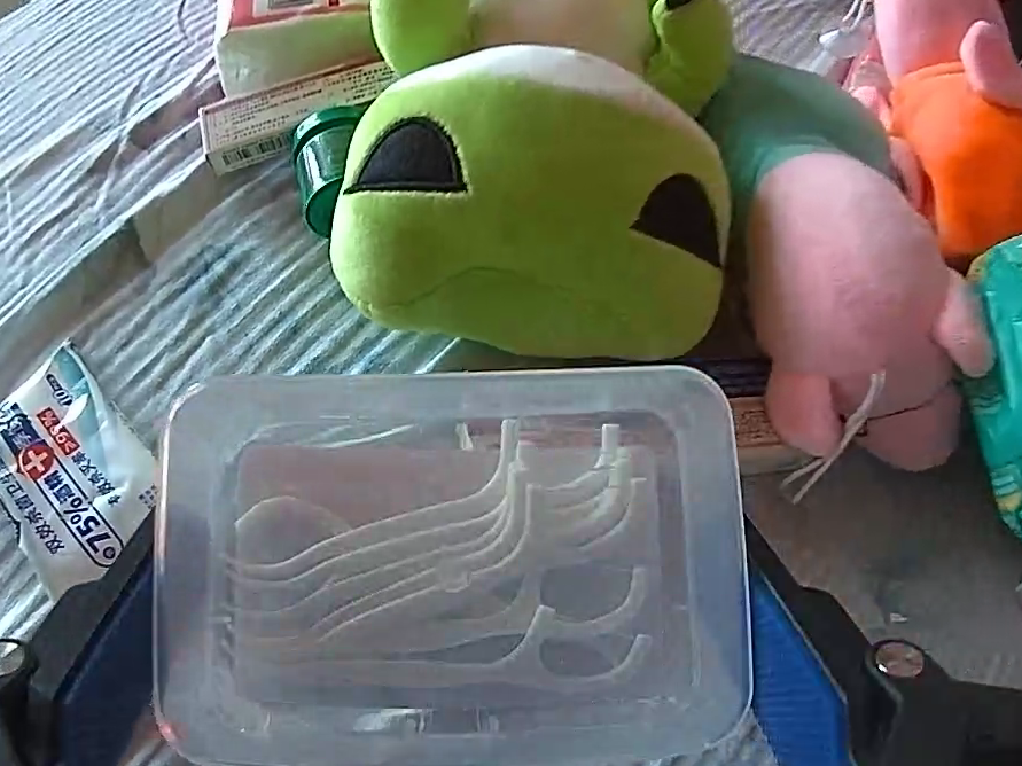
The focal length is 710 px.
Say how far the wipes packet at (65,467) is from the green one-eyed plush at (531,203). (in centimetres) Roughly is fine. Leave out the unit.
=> 18
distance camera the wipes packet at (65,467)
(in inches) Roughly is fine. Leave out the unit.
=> 9
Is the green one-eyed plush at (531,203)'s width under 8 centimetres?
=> No
